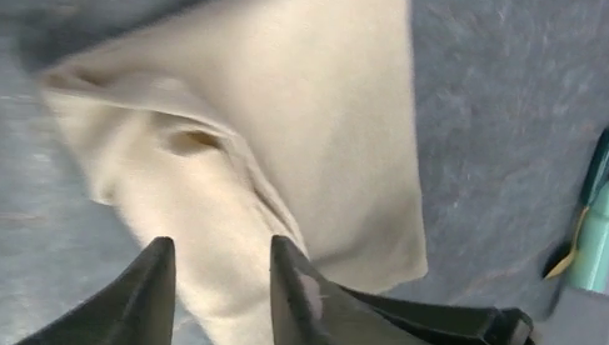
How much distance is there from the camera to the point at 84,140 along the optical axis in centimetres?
20.3

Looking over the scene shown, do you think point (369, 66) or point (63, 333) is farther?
point (369, 66)

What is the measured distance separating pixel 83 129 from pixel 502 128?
320mm

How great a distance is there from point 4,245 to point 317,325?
19.1cm

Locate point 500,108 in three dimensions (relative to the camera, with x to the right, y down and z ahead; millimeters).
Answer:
(136, -45, 403)

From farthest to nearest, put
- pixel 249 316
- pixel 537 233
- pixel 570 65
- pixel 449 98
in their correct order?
pixel 537 233 > pixel 570 65 > pixel 449 98 > pixel 249 316

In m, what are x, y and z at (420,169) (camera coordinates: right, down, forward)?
(0.077, -0.002, 0.381)

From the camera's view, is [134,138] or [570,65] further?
[570,65]

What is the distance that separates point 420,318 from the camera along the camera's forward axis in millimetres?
307

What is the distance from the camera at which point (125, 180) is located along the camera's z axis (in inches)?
8.54

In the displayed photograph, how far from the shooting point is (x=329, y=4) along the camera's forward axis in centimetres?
25.6

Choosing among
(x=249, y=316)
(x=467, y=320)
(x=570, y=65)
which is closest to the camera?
(x=467, y=320)

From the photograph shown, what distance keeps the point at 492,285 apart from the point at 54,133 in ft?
1.499

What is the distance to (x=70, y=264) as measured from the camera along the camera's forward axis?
0.811 ft

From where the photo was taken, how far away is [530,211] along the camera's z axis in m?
0.517

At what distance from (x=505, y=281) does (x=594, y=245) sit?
97 millimetres

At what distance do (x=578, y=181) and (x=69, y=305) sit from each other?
1.551ft

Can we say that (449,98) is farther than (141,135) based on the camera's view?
Yes

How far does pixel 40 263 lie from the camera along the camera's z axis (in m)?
0.236

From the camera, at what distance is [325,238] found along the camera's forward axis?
0.348 m

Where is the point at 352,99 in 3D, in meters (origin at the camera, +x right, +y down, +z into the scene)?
(0.025, -0.040, 0.302)

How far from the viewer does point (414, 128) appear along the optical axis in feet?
1.163

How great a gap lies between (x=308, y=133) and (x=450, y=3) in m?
0.111
